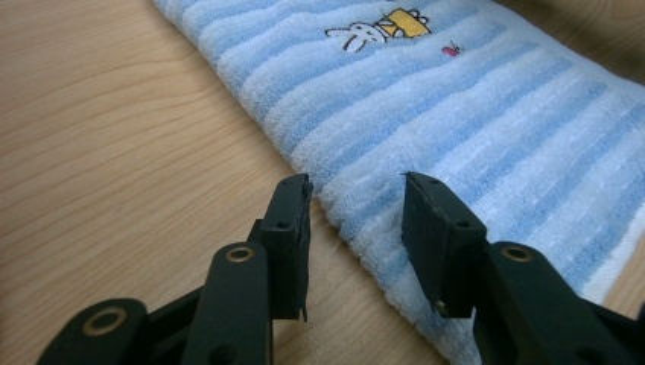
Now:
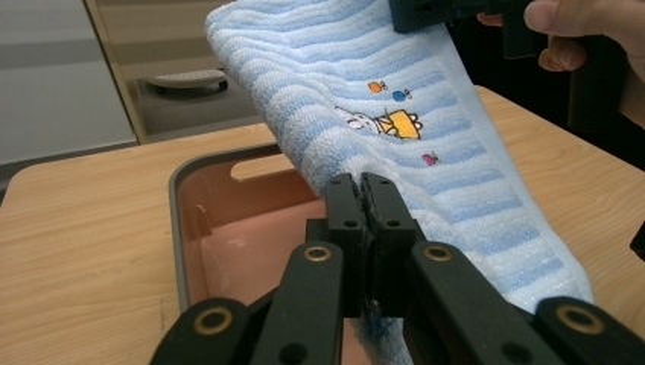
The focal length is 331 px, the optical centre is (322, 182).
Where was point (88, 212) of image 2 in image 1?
out of view
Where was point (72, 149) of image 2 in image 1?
out of view
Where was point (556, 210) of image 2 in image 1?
out of view
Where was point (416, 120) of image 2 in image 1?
moved
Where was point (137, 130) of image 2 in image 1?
out of view
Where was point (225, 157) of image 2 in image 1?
out of view
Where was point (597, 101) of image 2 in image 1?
out of view
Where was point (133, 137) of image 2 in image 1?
out of view
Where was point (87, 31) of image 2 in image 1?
out of view
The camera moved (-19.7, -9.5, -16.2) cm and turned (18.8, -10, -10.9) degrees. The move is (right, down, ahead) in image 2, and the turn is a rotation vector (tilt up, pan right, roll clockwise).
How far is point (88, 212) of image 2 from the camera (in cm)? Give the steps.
Match in image 1: out of view, so can't triangulate
Estimated depth ≈ 36.7 cm
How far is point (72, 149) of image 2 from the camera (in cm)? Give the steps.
Match in image 1: out of view, so can't triangulate
Estimated depth ≈ 127.4 cm
